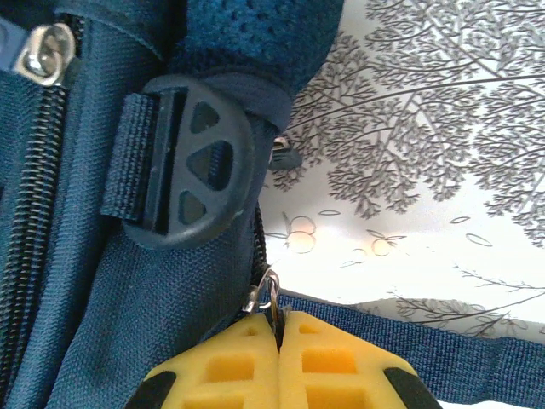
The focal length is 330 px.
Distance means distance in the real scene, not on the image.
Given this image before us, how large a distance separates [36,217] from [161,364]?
1.72 inches

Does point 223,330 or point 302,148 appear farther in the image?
point 302,148

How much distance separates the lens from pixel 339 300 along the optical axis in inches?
5.12

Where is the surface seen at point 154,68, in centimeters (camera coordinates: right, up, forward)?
(-2.9, 3.2, 7.9)

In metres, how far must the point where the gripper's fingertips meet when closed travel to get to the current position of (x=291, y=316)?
0.011

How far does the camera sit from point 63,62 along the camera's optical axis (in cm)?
7.1

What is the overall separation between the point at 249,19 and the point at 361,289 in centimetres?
9.9

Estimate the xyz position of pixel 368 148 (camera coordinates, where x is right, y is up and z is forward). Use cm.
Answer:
(3.4, 2.0, 12.1)

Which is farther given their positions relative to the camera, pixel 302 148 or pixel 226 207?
pixel 302 148

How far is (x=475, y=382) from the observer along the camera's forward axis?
11.5 cm

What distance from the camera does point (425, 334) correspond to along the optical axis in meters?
0.120

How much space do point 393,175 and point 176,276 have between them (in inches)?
3.31

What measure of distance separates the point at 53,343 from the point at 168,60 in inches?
2.82

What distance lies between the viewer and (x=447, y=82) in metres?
0.113

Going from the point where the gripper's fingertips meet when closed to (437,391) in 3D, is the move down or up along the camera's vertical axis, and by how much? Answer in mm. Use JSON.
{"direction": "down", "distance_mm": 31}

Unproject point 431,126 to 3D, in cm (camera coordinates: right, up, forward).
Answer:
(5.5, 2.7, 11.6)

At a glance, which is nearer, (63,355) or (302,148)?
(63,355)

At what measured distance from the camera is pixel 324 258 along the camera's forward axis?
5.10 inches

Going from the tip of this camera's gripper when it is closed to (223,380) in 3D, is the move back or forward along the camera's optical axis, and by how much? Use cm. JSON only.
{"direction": "back", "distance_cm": 2.5}

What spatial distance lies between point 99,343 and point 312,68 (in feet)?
0.276

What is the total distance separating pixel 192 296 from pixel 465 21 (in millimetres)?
121

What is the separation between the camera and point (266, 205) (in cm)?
13.3

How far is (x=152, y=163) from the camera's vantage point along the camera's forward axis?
2.87 inches

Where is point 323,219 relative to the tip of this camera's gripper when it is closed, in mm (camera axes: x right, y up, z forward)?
(17, 30, 35)

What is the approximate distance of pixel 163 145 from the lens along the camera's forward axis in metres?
0.071
